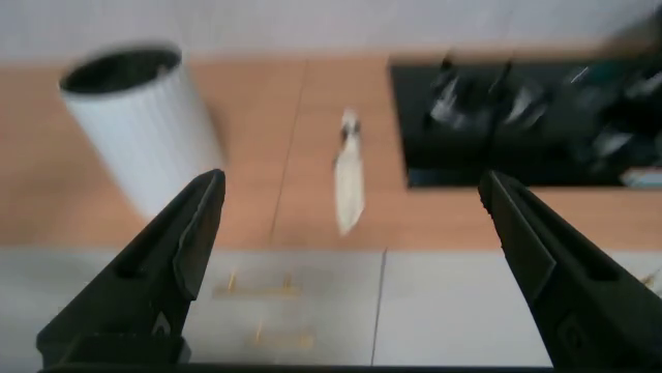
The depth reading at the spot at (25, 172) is 565 mm.
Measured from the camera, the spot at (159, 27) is 819 mm away.
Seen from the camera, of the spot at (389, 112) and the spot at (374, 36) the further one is the spot at (374, 36).
